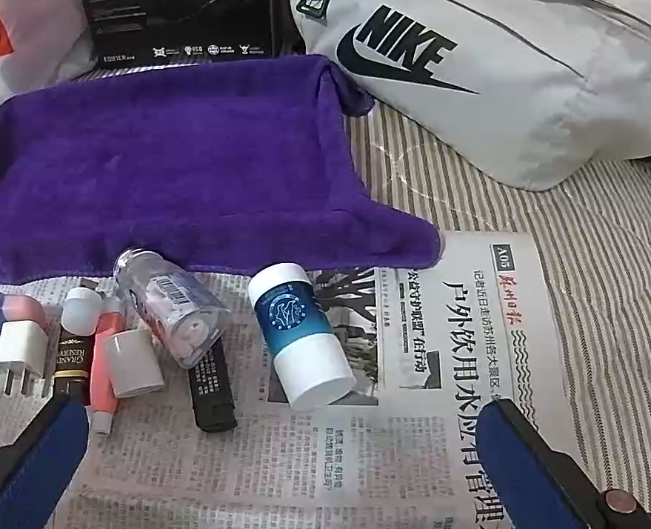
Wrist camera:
Input: Where along the depth axis is the surface at (144, 174), counting from the camera? (in cm) Leave out the unit.
Output: 33.9
Input: Which sits further from the lens, the surface at (551, 314) or the surface at (272, 116)?
Output: surface at (272, 116)
Input: For my depth test, please say which of the surface at (21, 327) and the surface at (463, 512) is the farther object.
Output: surface at (21, 327)
Input: How far do you reckon the surface at (521, 53) is from the surface at (21, 327)? (in cm) Leave out the unit.
Output: 37.4
Input: In this picture, how far from the camera is the surface at (521, 53)? (in cm) Leave out the unit.
Output: 27.4
